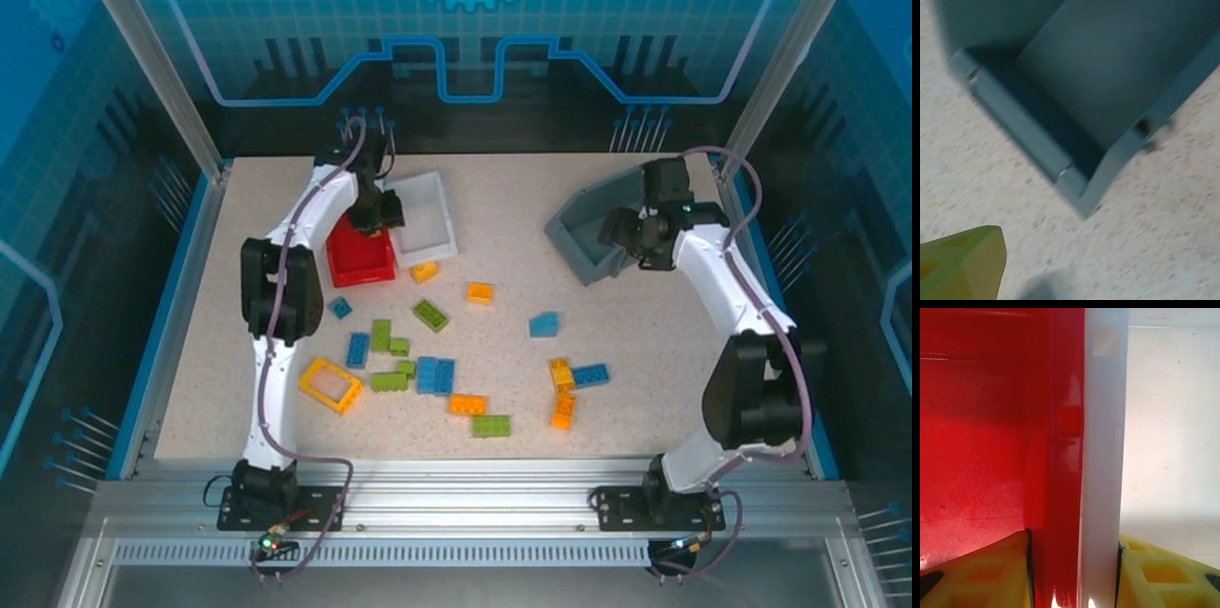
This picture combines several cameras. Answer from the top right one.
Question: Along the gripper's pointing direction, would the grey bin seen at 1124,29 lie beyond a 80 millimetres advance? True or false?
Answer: true

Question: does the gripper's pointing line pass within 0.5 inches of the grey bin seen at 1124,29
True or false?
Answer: false

